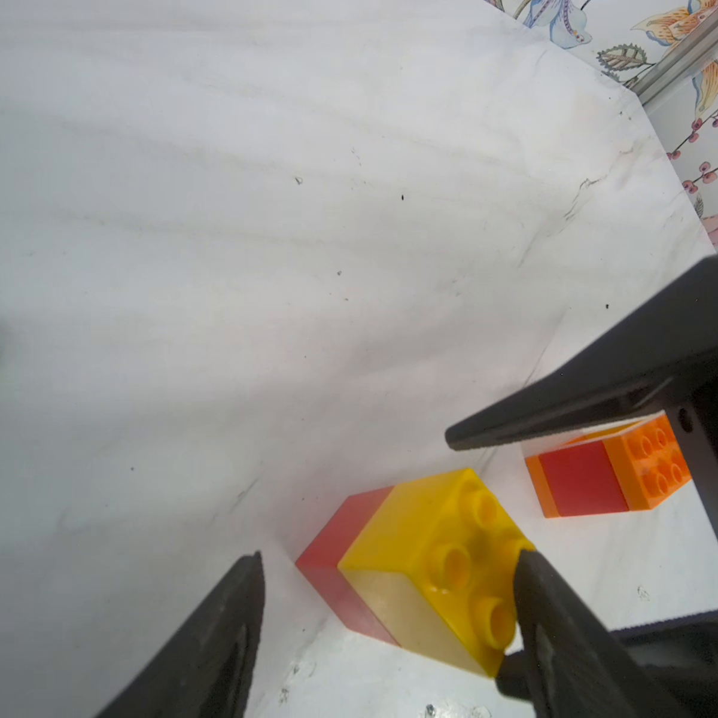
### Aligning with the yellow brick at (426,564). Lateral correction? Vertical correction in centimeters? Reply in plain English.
Just 0.8 cm right and 0.7 cm up.

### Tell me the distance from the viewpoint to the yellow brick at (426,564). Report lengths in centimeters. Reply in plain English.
I'd say 9.1 cm.

